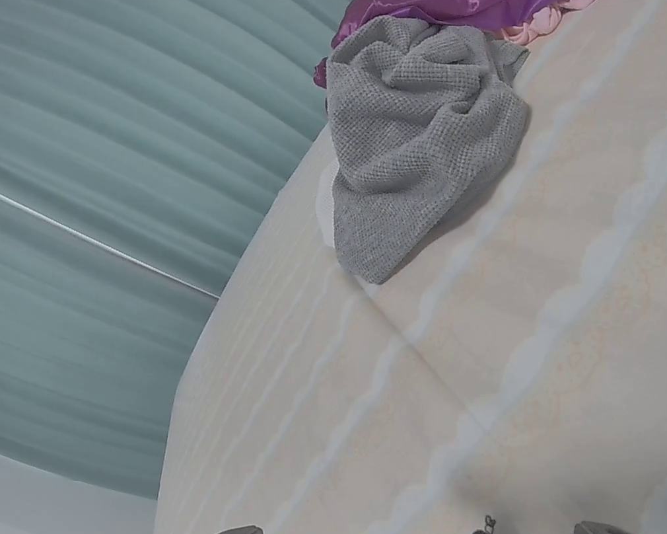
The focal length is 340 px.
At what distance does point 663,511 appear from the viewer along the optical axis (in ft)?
0.162

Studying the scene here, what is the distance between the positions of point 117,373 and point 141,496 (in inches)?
46.23

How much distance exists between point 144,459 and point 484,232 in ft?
8.477

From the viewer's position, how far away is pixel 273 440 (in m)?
0.284

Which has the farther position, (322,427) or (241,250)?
(241,250)

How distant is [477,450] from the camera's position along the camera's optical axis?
0.115 metres

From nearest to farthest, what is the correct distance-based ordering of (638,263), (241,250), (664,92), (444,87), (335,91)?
1. (638,263)
2. (664,92)
3. (444,87)
4. (335,91)
5. (241,250)

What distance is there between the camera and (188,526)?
42.2 centimetres

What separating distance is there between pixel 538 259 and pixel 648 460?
99mm

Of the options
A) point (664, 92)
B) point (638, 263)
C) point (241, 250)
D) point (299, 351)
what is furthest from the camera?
point (241, 250)

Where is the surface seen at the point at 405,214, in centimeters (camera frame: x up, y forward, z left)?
(3.4, 21.8, -4.5)

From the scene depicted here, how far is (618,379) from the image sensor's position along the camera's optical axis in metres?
0.084

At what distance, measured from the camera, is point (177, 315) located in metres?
1.644

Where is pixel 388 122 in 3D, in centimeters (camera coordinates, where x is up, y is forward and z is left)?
(9.8, 23.1, -3.4)

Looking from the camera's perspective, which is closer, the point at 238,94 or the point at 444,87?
the point at 444,87

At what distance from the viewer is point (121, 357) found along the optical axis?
1.685 meters

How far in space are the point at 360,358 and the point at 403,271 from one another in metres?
0.066

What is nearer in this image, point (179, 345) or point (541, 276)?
point (541, 276)

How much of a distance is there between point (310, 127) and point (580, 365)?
1485mm

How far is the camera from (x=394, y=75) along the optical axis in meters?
0.219

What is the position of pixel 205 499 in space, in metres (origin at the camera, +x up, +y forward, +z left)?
(-0.299, 0.393, 0.191)

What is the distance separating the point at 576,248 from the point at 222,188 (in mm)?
1497

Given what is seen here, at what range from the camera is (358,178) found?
0.777 ft
